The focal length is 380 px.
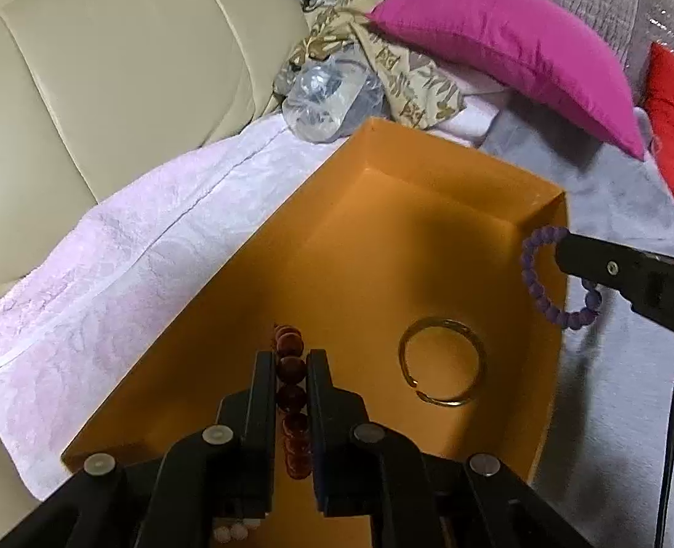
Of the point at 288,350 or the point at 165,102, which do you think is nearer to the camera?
the point at 288,350

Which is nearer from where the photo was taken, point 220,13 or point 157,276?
point 157,276

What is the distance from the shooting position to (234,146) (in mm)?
400

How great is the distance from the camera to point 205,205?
1.104 ft

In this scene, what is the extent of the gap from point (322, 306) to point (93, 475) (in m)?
0.215

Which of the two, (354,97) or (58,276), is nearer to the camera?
(58,276)

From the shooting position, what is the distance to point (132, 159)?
0.316m

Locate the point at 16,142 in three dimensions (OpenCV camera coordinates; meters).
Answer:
(-0.269, -0.114, 0.222)

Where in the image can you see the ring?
[441,370]

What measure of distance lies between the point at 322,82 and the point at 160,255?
0.924ft

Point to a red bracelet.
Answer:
(290,399)

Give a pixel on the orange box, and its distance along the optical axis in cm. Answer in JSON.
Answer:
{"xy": [409, 224], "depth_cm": 33.0}

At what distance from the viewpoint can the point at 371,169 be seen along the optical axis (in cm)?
37.7

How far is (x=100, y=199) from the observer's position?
29.5 cm

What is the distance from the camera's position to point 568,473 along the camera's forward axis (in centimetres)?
19.4

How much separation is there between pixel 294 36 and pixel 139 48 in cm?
25.4

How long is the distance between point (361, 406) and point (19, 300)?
314 mm

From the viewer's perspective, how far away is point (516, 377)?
0.237 m

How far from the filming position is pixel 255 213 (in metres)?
0.339

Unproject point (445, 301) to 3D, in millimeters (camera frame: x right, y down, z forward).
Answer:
(82, 21, 276)
